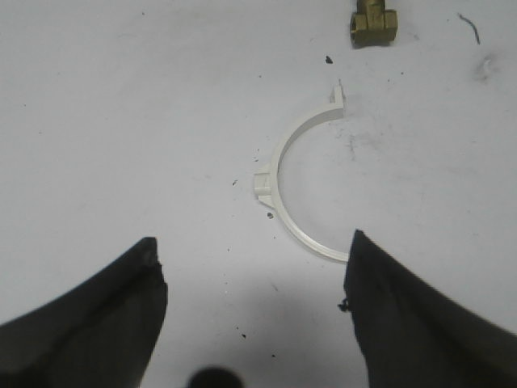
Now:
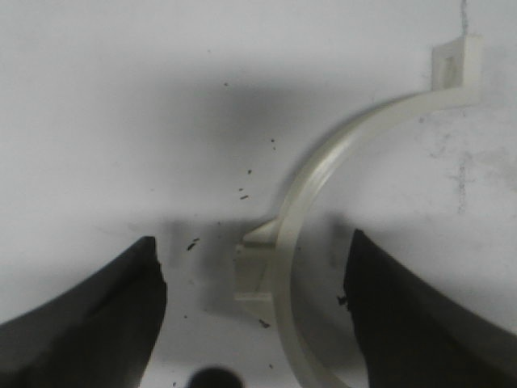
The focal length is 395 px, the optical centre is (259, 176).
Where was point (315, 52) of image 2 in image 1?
[281, 101]
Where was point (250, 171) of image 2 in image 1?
[257, 150]
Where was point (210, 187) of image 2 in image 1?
[240, 157]
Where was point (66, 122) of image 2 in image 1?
[178, 135]
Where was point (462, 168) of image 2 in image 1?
[350, 141]
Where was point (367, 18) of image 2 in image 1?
[302, 88]
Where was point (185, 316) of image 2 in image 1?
[230, 215]
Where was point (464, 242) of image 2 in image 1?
[357, 172]
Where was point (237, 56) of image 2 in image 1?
[249, 105]
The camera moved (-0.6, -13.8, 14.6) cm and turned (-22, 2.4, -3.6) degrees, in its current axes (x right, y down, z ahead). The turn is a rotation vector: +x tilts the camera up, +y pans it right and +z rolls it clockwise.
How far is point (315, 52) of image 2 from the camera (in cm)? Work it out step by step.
Match in image 1: (281, 101)
Lens distortion: small
Corrected for the turn = (281, 101) rotated by (22, -2.4, 3.6) degrees = (277, -76)
Parallax in y = -76 - 52 = -128 px
Pixels from centre = -76 - 176 = -252 px
Depth = (focal length * move down - pixels from centre * move ahead) / parallax = (395 * (-13.8) - (-252) * 14.6) / (-128) = (-5451 - (-3679.2)) / (-128) = -1771.8 / (-128) = 13.8 cm
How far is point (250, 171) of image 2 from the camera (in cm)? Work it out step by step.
Match in image 1: (257, 150)
Lens distortion: small
Corrected for the turn = (257, 150) rotated by (22, -2.4, 3.6) degrees = (246, -15)
Parallax in y = -15 - 171 = -186 px
Pixels from centre = -15 - 176 = -191 px
Depth = (focal length * move down - pixels from centre * move ahead) / parallax = (395 * (-13.8) - (-191) * 14.6) / (-186) = (-5451 - (-2788.6)) / (-186) = -2662.4 / (-186) = 14.3 cm
